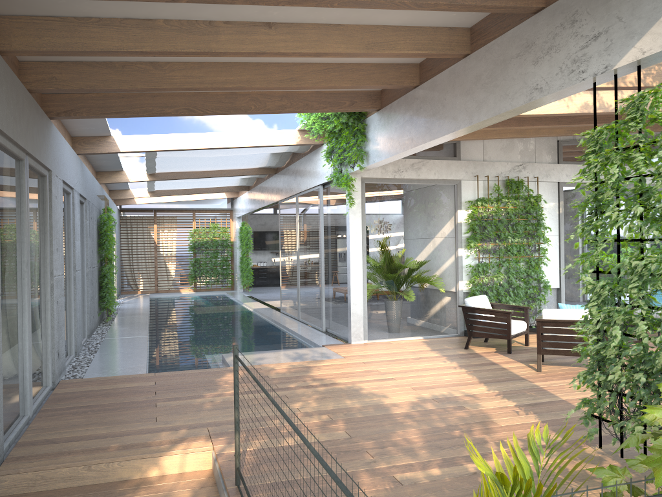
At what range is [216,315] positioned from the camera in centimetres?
1418

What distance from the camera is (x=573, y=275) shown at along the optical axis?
10462mm

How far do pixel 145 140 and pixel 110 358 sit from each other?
3.55 m

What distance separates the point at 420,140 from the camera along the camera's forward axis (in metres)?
6.66

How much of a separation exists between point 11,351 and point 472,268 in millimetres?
7031

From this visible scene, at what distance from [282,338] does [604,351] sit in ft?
22.8

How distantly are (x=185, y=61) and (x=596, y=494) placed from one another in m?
5.23

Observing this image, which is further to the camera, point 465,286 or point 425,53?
point 465,286

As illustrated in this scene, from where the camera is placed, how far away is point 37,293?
6.00m

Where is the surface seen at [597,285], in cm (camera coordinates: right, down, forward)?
(189, 26, 406)

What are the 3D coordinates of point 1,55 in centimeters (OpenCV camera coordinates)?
(-260, -152, 452)

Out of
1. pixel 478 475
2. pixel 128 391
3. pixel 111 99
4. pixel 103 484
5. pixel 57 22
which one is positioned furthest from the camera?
pixel 111 99

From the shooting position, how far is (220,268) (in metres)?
21.7

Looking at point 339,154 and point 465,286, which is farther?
point 465,286

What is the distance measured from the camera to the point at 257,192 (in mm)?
16830

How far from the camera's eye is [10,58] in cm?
510

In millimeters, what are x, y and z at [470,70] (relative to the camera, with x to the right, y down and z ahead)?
(1364, -1737, 5612)

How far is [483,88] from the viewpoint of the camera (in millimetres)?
5387

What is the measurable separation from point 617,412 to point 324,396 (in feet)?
9.34

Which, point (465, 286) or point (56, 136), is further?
point (465, 286)

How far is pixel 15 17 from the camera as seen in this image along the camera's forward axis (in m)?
4.44

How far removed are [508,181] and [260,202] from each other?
8275 mm

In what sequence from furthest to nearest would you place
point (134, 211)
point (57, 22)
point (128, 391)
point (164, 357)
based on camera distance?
1. point (134, 211)
2. point (164, 357)
3. point (128, 391)
4. point (57, 22)
